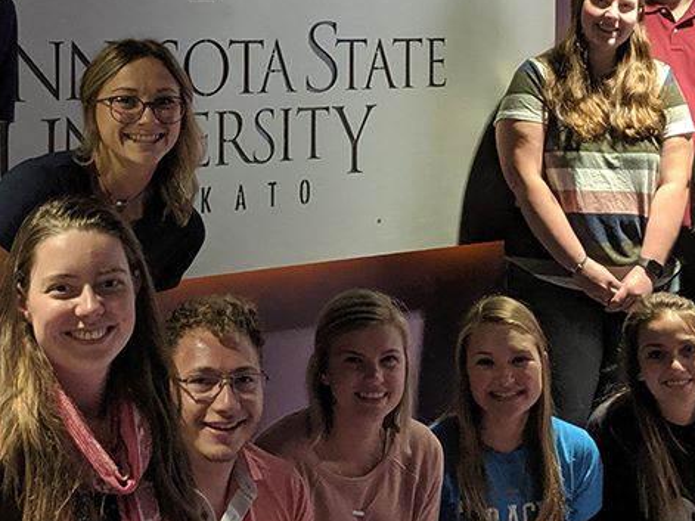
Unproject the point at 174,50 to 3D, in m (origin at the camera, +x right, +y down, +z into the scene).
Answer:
(-0.37, -0.45, 3.83)

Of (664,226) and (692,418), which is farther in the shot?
(664,226)

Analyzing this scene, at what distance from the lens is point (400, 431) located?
3.12m

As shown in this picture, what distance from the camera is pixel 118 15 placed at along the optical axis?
12.2 ft

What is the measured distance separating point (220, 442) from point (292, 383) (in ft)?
4.96

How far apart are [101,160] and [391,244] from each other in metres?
1.54

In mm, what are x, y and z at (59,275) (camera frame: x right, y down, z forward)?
(-397, 20, 2450)

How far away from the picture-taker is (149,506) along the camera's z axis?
99.5 inches

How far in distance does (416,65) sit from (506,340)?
1.34 meters

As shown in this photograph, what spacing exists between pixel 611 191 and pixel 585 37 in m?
0.37

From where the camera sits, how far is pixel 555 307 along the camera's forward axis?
14.2 ft

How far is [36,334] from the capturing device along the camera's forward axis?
247cm

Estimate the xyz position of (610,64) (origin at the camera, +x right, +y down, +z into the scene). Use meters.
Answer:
(0.62, -0.46, 4.24)

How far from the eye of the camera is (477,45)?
4.55 metres

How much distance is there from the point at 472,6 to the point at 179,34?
3.21ft

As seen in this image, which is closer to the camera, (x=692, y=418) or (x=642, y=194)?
(x=692, y=418)

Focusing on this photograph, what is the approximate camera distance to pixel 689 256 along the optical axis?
4.58 m

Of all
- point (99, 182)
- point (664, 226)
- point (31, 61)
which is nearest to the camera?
point (99, 182)

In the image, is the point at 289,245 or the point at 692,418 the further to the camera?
the point at 289,245

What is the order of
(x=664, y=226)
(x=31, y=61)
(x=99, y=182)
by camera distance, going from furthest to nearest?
(x=664, y=226) > (x=31, y=61) > (x=99, y=182)

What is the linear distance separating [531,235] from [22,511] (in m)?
2.29

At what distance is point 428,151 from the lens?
4.44 m

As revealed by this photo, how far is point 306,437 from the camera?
3.09m
